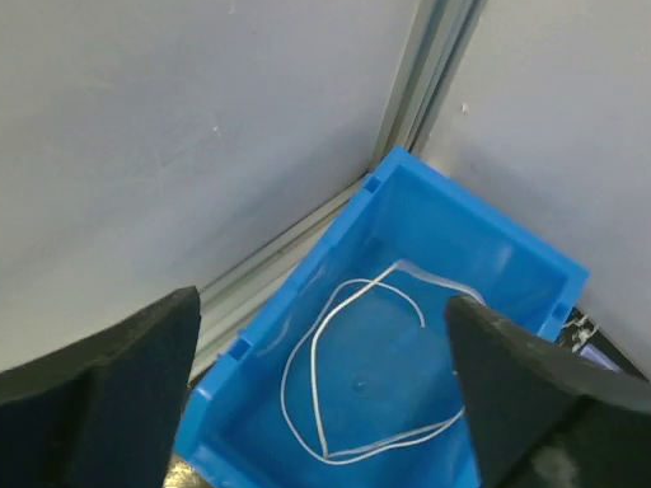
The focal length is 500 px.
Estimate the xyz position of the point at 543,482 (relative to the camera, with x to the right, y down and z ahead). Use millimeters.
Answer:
(32, 36, 73)

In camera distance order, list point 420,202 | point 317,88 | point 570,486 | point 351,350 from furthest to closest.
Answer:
point 351,350 > point 420,202 > point 317,88 > point 570,486

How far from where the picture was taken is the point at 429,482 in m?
0.305

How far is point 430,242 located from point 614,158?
136 mm

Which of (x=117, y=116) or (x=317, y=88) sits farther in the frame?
(x=317, y=88)

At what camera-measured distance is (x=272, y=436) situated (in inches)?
14.17

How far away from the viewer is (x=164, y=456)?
0.119 meters

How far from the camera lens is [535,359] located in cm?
9.2

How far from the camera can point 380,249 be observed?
0.424 meters

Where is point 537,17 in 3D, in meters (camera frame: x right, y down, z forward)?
(0.127, -0.136, 0.292)

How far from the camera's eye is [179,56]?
0.705ft

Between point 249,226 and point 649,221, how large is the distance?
0.933 ft

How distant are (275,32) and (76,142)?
107 mm

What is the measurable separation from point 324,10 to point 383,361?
10.04 inches

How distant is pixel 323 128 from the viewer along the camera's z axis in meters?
0.362

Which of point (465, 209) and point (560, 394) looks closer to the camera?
point (560, 394)

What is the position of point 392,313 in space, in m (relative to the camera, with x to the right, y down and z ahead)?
(0.054, 0.056, 0.404)

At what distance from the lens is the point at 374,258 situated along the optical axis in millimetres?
421

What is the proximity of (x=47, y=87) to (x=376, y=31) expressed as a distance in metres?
0.200

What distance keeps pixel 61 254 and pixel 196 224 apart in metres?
0.094

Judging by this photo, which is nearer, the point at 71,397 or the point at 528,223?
the point at 71,397

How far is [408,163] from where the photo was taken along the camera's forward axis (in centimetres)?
33.4

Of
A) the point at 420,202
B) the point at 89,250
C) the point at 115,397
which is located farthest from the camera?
the point at 420,202
